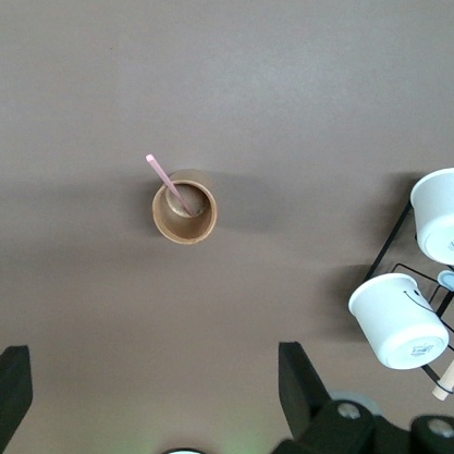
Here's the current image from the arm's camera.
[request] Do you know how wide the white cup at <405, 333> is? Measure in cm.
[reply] The white cup at <405, 333>: about 8.6cm.
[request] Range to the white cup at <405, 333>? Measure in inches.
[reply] 19.3in.
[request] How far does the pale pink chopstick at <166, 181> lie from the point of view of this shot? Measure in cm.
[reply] Around 50.2cm.
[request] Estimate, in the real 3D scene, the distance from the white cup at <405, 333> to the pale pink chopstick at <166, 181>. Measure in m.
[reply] Best guess: 0.333m.
